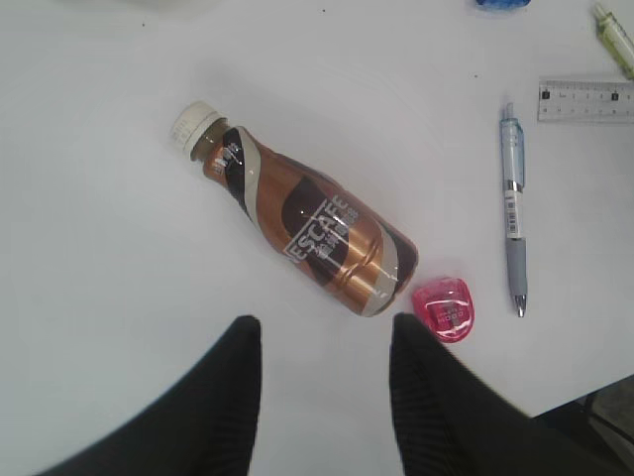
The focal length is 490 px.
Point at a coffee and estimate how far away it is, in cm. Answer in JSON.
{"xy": [298, 223], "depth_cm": 27.8}
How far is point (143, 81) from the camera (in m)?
0.322
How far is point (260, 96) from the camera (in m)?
0.330
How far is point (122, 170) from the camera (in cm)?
32.0
